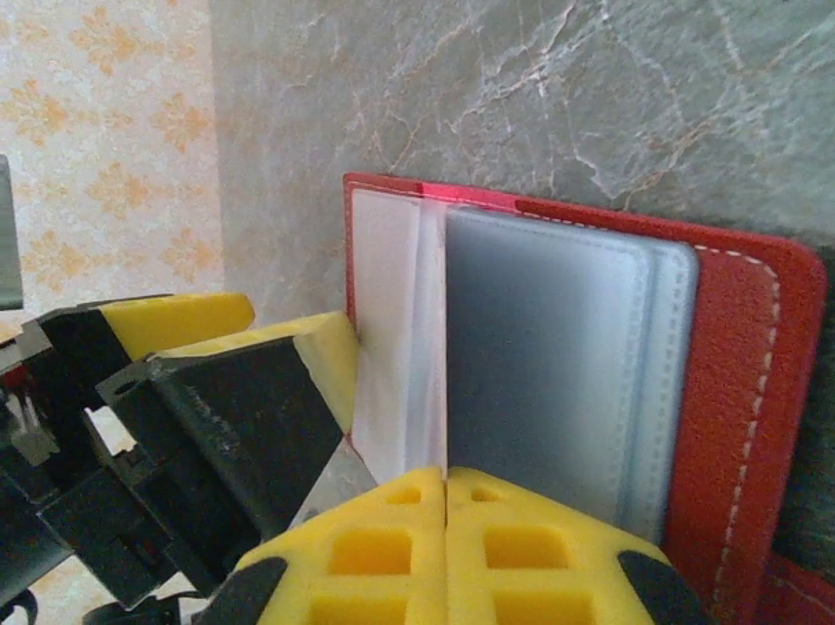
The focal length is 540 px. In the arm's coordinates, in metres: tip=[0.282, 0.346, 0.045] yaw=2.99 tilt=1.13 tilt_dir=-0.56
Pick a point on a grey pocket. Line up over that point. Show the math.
Grey pocket: at (550, 364)
Where the gripper would land: (528, 473)
Error right in the image ≈ 0.006 m
Error up in the image ≈ 0.022 m
Image right, in the arm's axes = (cos(yaw), sin(yaw)) = (cos(2.99), sin(2.99)) = (-0.989, 0.151)
Image up, in the arm's axes = (-sin(yaw), cos(yaw)) = (-0.151, -0.989)
Move = error right × image right + error up × image up = 0.006 × (-0.989, 0.151) + 0.022 × (-0.151, -0.989) = (-0.009, -0.021) m
Target = tip + move = (0.282, 0.346) + (-0.009, -0.021) = (0.273, 0.325) m
Length of the move = √((-0.009)² + (-0.021)²) = 0.023 m
Lined up before moving (within 0.02 m)? 0.023 ≥ 0.02, so no
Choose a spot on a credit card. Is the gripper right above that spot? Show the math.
Credit card: at (400, 348)
Where the gripper would land: (528, 473)
Error right in the image ≈ -0.062 m
Error up in the image ≈ 0.013 m
Image right, in the arm's axes = (cos(yaw), sin(yaw)) = (cos(2.99), sin(2.99)) = (-0.989, 0.151)
Image up, in the arm's axes = (-sin(yaw), cos(yaw)) = (-0.151, -0.989)
Move = error right × image right + error up × image up = -0.062 × (-0.989, 0.151) + 0.013 × (-0.151, -0.989) = (0.059, -0.022) m
Target = tip + move = (0.282, 0.346) + (0.059, -0.022) = (0.341, 0.324) m
Length of the move = √(0.059² + (-0.022)²) = 0.063 m
Lined up (within 0.02 m)? 0.063 ≥ 0.02, so no
